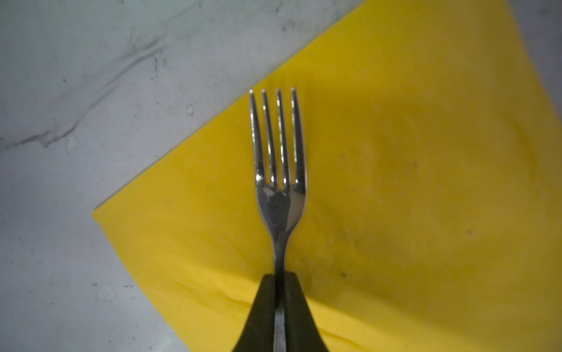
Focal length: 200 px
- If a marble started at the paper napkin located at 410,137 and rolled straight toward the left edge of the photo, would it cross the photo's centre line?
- yes
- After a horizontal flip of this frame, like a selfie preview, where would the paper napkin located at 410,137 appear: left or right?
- left
